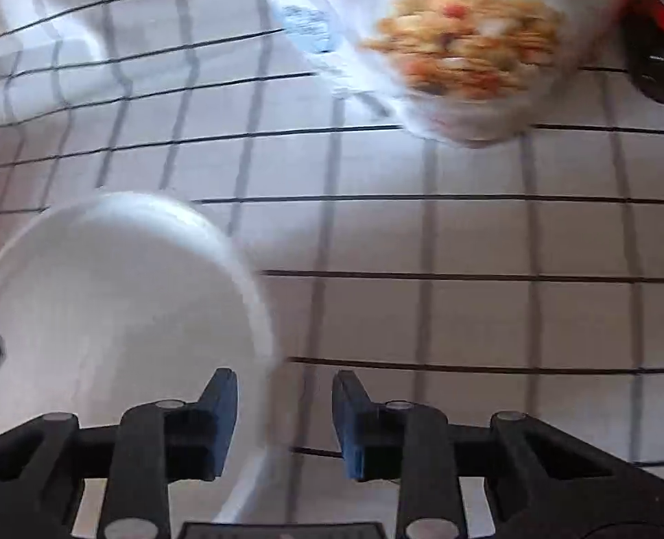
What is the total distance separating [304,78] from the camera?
275 mm

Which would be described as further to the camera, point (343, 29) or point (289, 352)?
point (289, 352)

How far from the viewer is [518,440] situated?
0.079 metres

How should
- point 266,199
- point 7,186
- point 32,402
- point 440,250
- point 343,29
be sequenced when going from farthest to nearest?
point 7,186, point 266,199, point 440,250, point 343,29, point 32,402

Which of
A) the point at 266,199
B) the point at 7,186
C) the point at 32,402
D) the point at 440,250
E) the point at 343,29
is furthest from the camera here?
the point at 7,186

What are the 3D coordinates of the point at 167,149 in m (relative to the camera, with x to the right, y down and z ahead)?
(-0.094, -0.070, 0.281)

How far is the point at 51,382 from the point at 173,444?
11.6 cm

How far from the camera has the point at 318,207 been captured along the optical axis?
0.245 m

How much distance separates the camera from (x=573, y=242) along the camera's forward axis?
8.29 inches

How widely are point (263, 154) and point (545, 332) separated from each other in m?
0.165

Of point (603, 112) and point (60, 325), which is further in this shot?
point (603, 112)

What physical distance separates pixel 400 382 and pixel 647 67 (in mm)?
205

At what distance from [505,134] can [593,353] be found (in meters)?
0.107

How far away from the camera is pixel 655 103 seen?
0.725ft

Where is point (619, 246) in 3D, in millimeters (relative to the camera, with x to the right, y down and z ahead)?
(130, -9, 205)

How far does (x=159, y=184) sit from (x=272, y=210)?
73mm

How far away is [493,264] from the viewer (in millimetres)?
216

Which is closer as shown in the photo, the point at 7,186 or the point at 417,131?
the point at 417,131

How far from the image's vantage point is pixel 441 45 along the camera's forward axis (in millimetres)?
182

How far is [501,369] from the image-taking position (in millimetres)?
201

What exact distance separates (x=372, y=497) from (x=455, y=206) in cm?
13.2

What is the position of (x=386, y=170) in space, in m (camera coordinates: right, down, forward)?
(0.027, -0.048, 0.243)

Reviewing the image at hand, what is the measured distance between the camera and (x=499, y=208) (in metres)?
0.224
